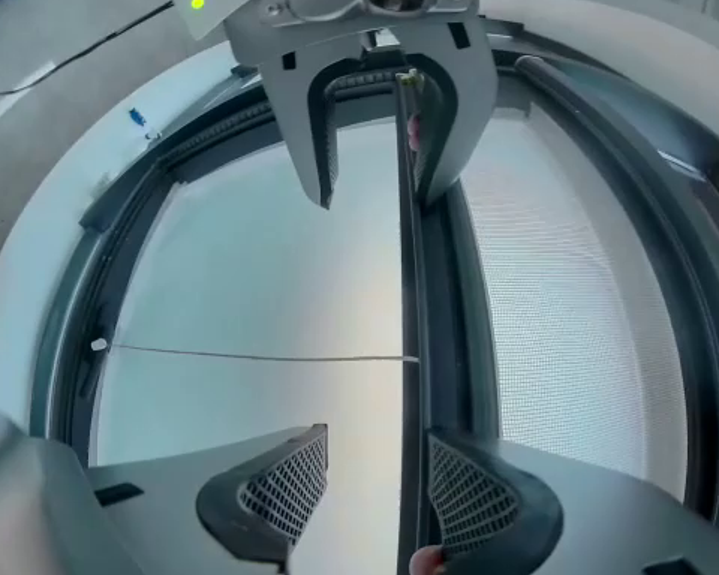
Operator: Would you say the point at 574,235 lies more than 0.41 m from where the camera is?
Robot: No
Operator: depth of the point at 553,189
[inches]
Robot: The depth is 8.7 in.
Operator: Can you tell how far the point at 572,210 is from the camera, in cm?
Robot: Approximately 20.1 cm.
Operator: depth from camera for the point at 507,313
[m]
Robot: 0.170 m from the camera.
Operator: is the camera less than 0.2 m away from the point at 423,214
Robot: Yes
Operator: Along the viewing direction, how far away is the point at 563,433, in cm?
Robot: I'd say 11.1 cm.
